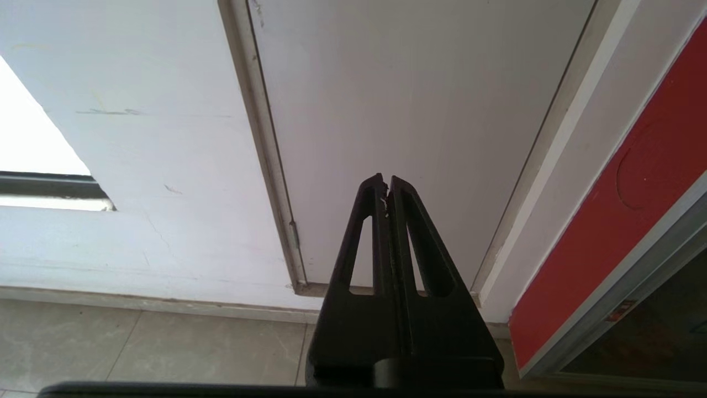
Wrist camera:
**Question:** Next: depth of the spot at pixel [286, 310] minus depth of the spot at pixel [320, 151].
(1) 82.9 centimetres
(2) 45.7 centimetres
**Answer:** (2)

**Question:** what is distance of the white panel seen at [414, 110] to the camera
(1) 34.8 centimetres
(2) 64.1 centimetres
(3) 118.0 centimetres
**Answer:** (2)

**Question:** How far into the scene is the spot at pixel [334, 152], counting from the camera?
(1) 72.7 centimetres
(2) 106.2 centimetres
**Answer:** (1)

**Question:** What's the depth to the spot at pixel [315, 283]?
(1) 31.5 centimetres
(2) 210.6 centimetres
(3) 111.8 centimetres
(4) 59.3 centimetres
**Answer:** (3)

**Question:** Need depth of the spot at pixel [164, 312] from the camera.
(1) 125.1 centimetres
(2) 184.4 centimetres
(3) 84.9 centimetres
**Answer:** (1)

**Question:** How much distance lies between the spot at pixel [441, 122] and the white panel seen at [414, 110], point to point?
(1) 3.6 centimetres
(2) 5.6 centimetres
(3) 1.5 centimetres
(4) 2.3 centimetres
**Answer:** (2)

**Question:** Please compute the straight-line distance between the spot at pixel [320, 151] and the spot at pixel [286, 310].
(1) 44.2 centimetres
(2) 66.9 centimetres
**Answer:** (2)

**Question:** Report the depth value at the spot at pixel [341, 118].
(1) 32.3 centimetres
(2) 137.4 centimetres
(3) 283.3 centimetres
(4) 66.6 centimetres
**Answer:** (4)

